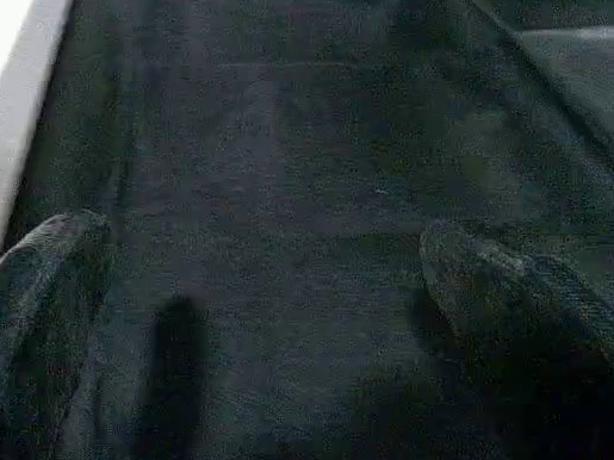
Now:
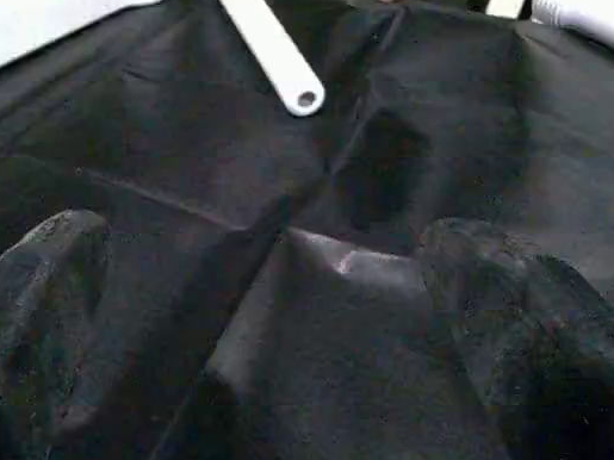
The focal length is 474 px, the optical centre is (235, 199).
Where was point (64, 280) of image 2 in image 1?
on the gripper
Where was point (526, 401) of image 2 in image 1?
on the gripper
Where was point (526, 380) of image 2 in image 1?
on the gripper
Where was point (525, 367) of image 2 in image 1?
on the gripper
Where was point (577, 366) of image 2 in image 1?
on the gripper
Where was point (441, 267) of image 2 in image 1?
on the gripper
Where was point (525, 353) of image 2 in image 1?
on the gripper
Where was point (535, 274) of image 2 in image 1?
on the gripper
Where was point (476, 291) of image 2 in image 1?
on the gripper
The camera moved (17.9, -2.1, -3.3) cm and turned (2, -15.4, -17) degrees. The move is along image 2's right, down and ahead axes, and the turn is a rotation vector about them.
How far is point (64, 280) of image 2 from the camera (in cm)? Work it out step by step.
In image 1: it moves with the camera, so can't triangulate
Depth: about 7.7 cm
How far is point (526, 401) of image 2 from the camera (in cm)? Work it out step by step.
In image 1: it moves with the camera, so can't triangulate
Depth: about 7.0 cm
